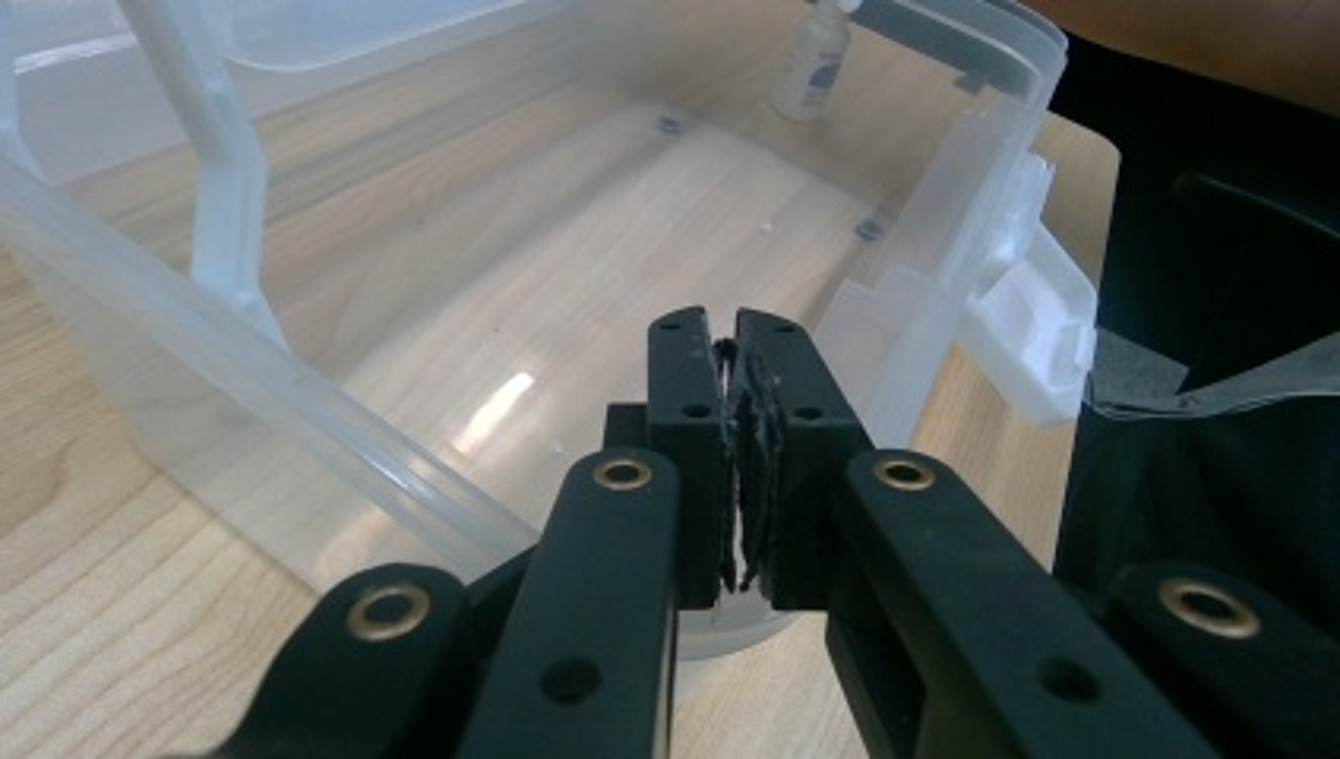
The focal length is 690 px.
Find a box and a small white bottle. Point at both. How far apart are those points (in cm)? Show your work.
Box: pixel (545, 178), depth ≈ 31.0 cm
Small white bottle: pixel (820, 42), depth ≈ 37.7 cm
Difference across the image ≈ 16.9 cm
Depth difference = 37.7 - 31.0 = 6.7 cm
Straight-line distance = √(difference across the image² + depth difference²) = √(16.9² + 6.7²) = 18.2 cm
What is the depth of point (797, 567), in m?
0.086
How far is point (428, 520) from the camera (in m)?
0.076
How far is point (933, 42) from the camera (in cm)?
30.7
